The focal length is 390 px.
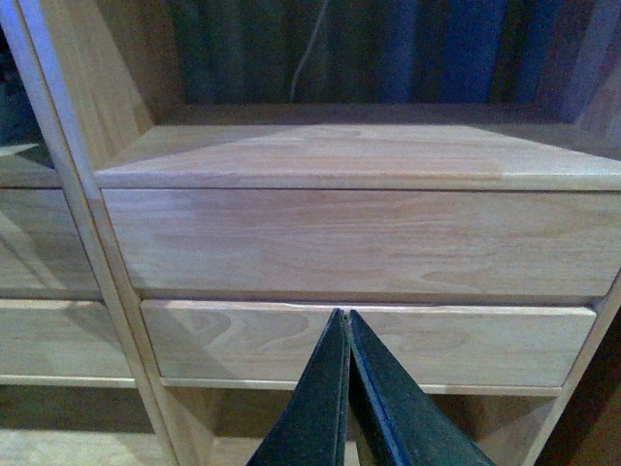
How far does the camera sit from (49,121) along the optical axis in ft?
1.15

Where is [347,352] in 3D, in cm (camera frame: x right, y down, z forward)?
(0.8, 2.4, 8.1)

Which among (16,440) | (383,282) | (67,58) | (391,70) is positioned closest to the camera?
(67,58)

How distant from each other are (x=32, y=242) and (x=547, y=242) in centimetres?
56.5

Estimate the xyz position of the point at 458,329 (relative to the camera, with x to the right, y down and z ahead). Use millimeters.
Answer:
(183, 114, 478)

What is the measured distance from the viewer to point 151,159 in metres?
0.41

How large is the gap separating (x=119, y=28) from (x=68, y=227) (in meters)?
0.23

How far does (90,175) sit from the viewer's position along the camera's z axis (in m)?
0.39

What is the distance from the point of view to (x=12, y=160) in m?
0.41

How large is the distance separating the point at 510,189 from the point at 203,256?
0.33 metres

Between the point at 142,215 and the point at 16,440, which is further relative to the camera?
the point at 16,440

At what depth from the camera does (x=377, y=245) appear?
41.3 centimetres

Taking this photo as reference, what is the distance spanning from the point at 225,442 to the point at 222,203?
0.73m

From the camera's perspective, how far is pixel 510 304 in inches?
18.21

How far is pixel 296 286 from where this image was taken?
0.45 metres

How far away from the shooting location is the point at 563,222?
38.8 cm

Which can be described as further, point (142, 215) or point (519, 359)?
point (519, 359)

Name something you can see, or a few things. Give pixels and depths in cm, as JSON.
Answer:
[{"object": "shelf", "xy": [359, 156], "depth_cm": 41.2}]
